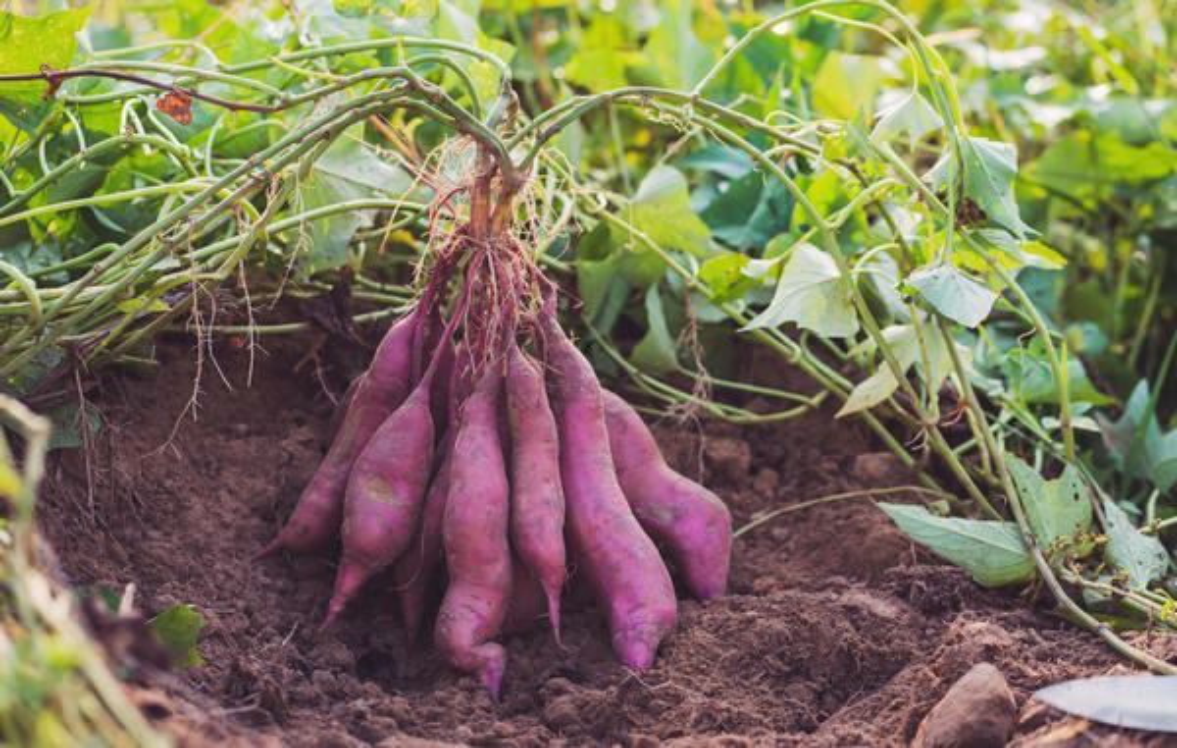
Along its longest axis, the purple sweet potato at 603,509 measures 0.187 m.
